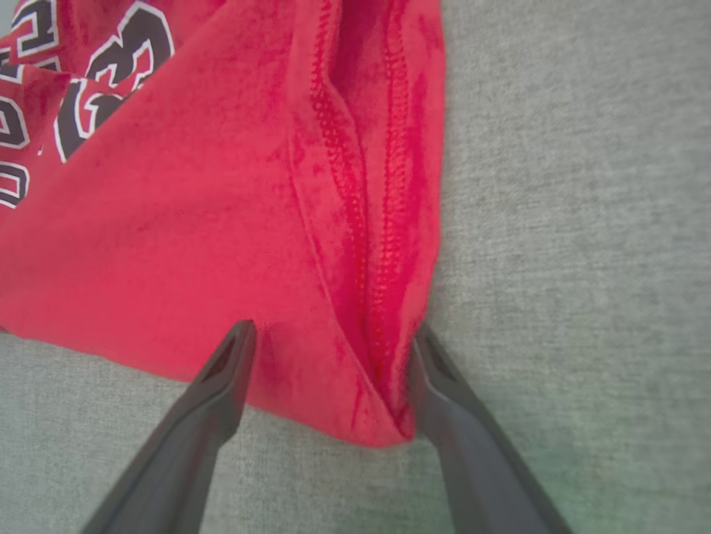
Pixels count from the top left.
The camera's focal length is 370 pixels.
Camera-to-folded red hem located at (x=366, y=222) range, in inches?
4.0 in
depth check: the spot at pixel (x=550, y=342) beyond the spot at pixel (x=92, y=397)? Reply YES or NO.
NO
In terms of depth, which comes first from the camera: the spot at pixel (x=41, y=336) or the spot at pixel (x=298, y=411)?
the spot at pixel (x=298, y=411)
How far is the spot at pixel (x=226, y=150) from where the picture was taken, in inches?
4.8 in
Judge whether the spot at pixel (x=192, y=291) lies more than 2.8 in away from the camera. Reply YES or NO.
YES
How far does the camera sit from the spot at pixel (x=27, y=226), in inches?
5.3 in
The folded red hem located at (x=366, y=222) and the spot at pixel (x=298, y=411): distance, in inches?
2.1 in
How far do you reckon the spot at pixel (x=92, y=397) is from the spot at pixel (x=192, y=291), in inches?
2.2 in
